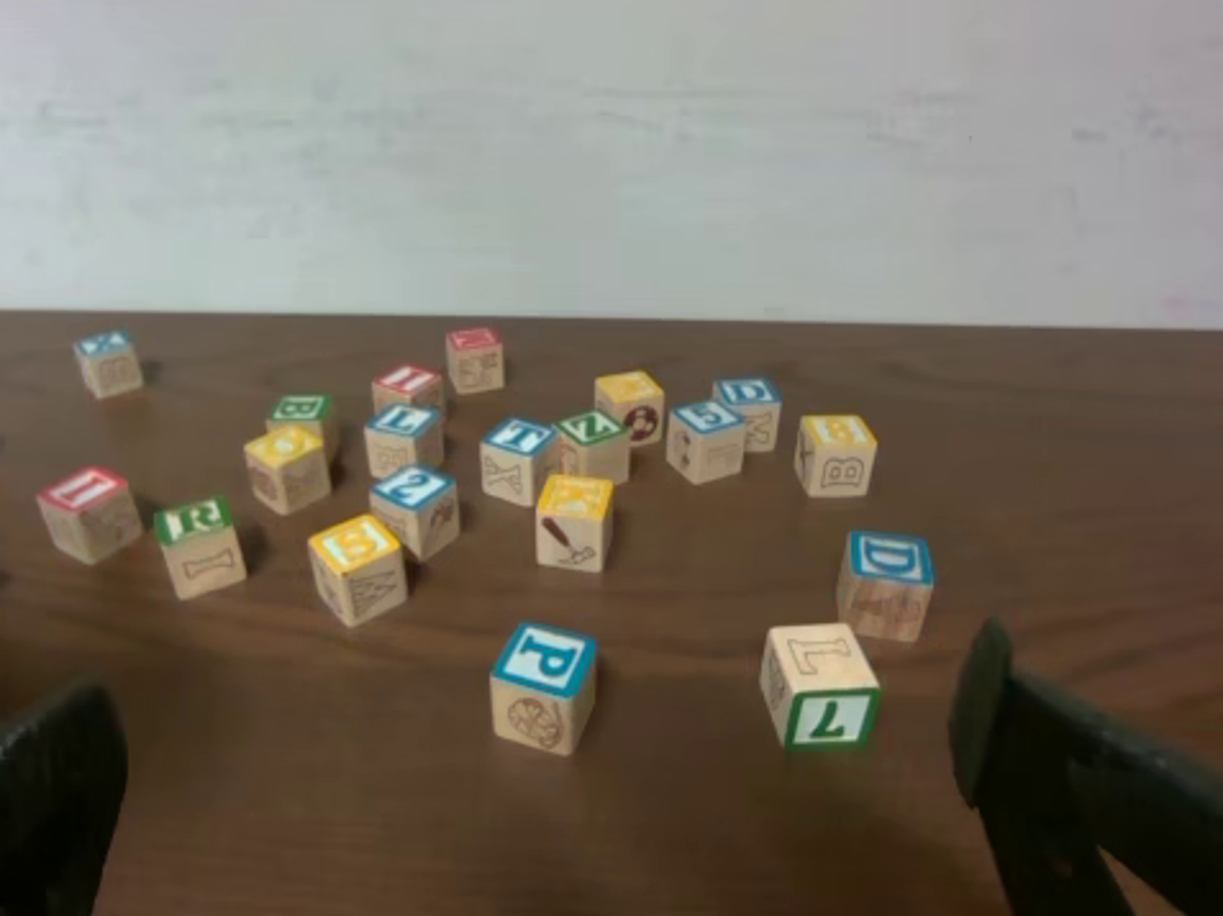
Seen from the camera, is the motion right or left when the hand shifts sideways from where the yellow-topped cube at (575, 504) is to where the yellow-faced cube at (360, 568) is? left
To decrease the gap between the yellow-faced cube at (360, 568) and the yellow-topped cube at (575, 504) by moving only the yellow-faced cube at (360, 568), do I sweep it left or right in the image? right
